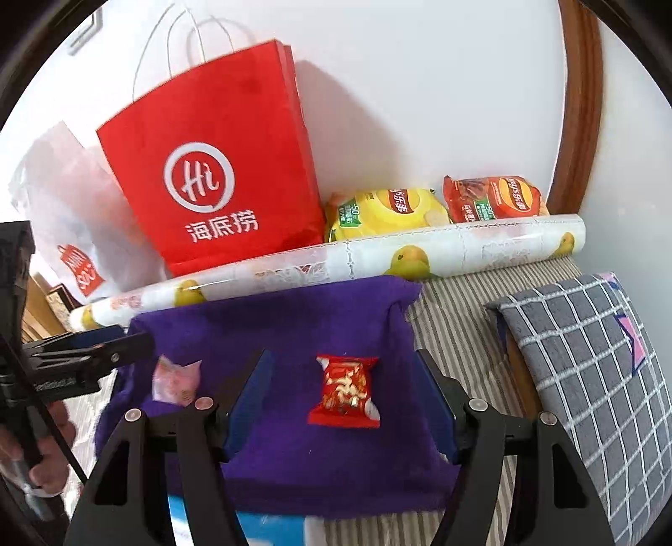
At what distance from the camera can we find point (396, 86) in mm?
264

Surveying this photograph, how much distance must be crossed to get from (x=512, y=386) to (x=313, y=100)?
1.306 feet

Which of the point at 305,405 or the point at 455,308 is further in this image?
the point at 455,308

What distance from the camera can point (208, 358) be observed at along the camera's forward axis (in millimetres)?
250

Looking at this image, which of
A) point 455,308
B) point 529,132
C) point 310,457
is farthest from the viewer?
point 529,132

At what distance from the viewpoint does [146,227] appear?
25.8 cm

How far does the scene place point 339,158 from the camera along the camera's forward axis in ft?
1.11

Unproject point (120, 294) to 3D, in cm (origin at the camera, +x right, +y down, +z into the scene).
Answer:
(-31.9, 1.3, 27.4)

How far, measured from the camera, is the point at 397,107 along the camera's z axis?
286 millimetres

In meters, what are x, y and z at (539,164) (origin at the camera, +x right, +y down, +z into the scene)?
(0.371, -0.226, 0.337)

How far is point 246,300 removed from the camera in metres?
0.26

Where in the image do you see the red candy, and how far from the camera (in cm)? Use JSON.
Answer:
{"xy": [345, 392], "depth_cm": 19.1}

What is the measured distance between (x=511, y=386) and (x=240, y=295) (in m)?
0.29

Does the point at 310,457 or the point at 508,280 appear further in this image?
the point at 508,280

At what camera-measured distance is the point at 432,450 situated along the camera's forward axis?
14.1cm

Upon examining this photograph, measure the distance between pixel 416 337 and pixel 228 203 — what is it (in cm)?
24.1

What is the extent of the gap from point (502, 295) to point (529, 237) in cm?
8.2

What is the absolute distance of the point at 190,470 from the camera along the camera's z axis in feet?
0.14
